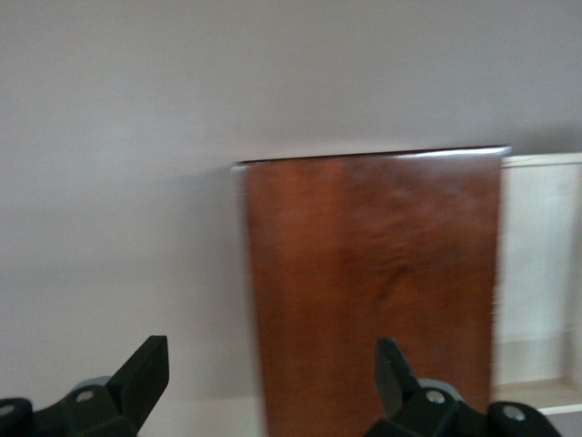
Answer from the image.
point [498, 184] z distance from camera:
33.8 cm.
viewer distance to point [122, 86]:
52.3 cm.
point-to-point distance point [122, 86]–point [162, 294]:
33.1 cm.
